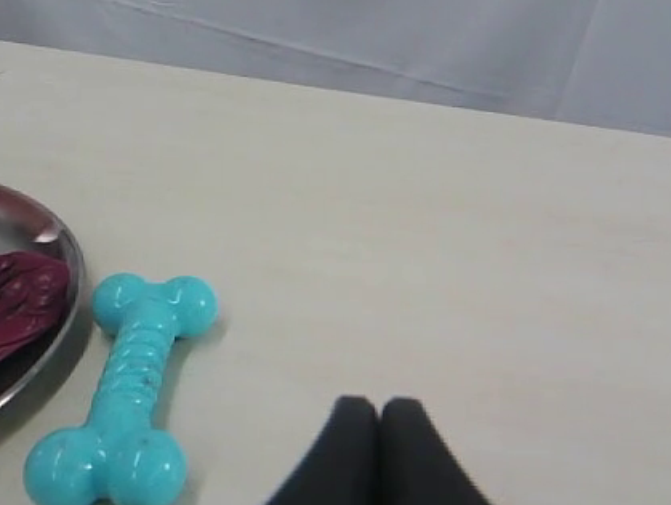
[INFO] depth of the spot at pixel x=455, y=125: 25.2 inches
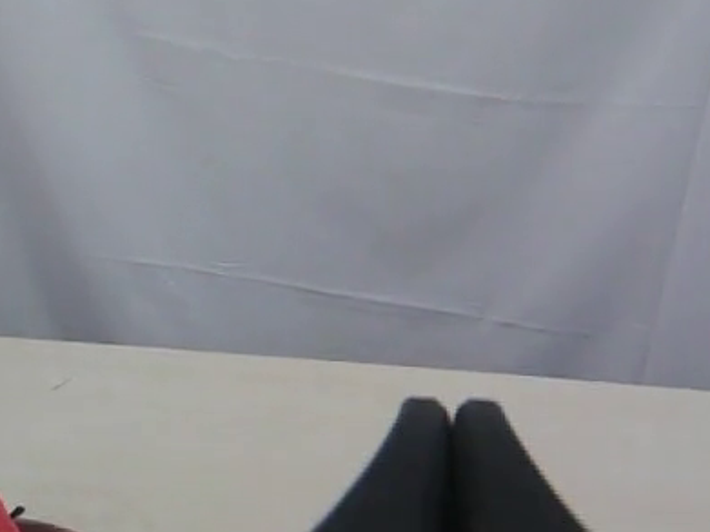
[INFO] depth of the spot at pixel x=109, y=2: 40.1 inches
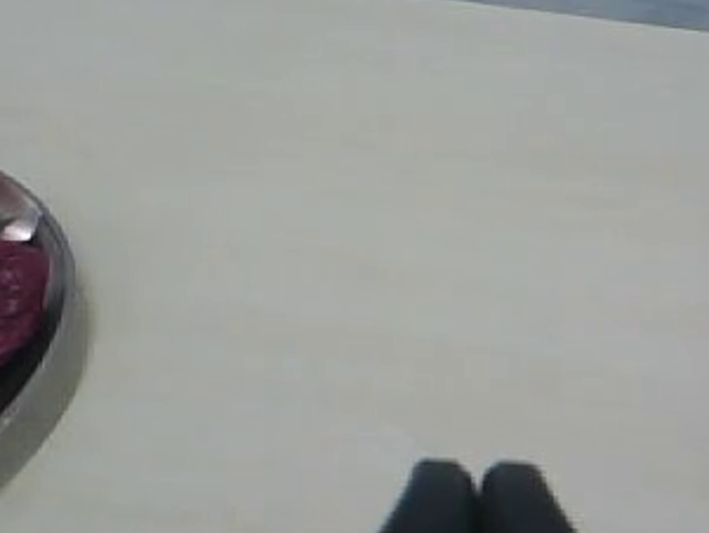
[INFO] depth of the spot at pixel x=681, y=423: 15.1 inches
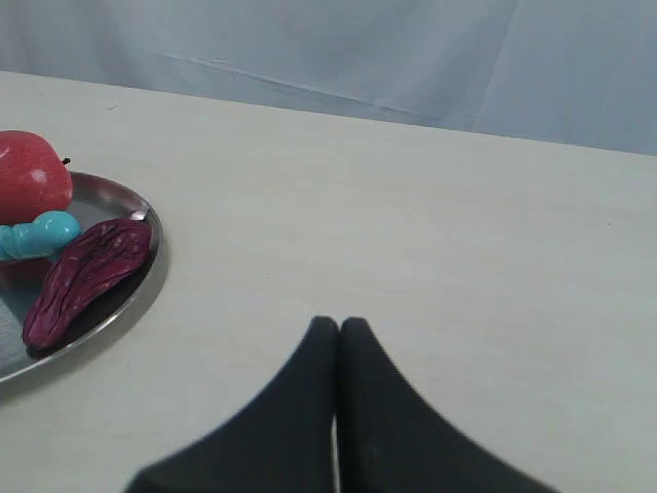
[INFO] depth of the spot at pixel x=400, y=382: 3.5 inches
